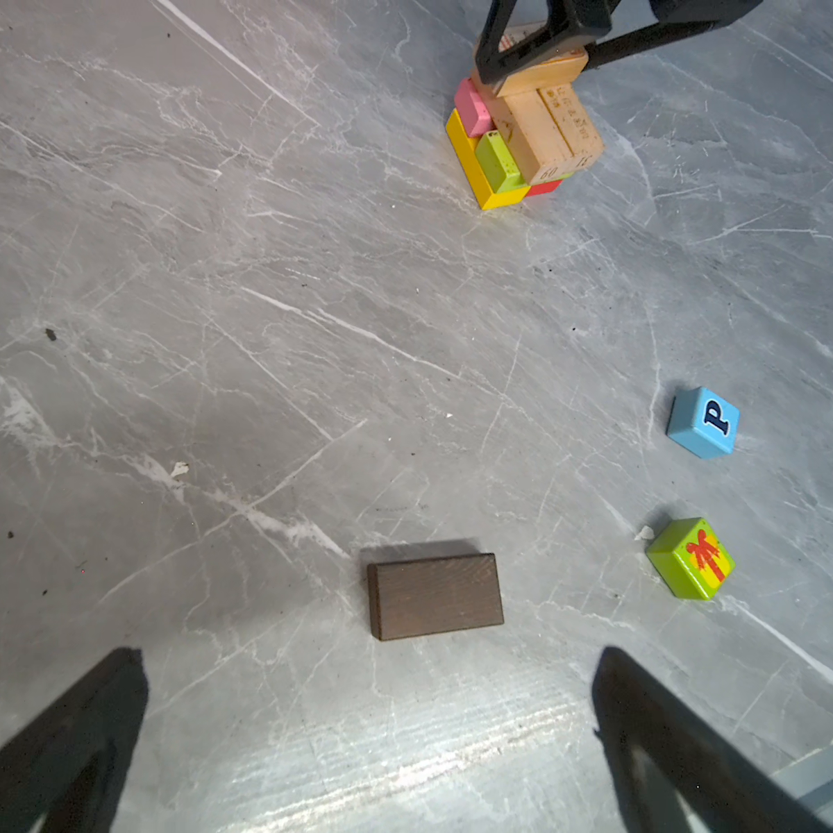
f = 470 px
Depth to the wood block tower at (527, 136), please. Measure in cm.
That's 26 cm.
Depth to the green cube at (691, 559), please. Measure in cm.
That's 24 cm.
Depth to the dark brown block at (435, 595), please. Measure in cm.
That's 21 cm.
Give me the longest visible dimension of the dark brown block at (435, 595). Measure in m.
Maybe 0.06 m.
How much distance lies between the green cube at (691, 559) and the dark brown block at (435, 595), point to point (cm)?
Roughly 14 cm.
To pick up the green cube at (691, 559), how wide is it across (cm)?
Just about 3 cm.
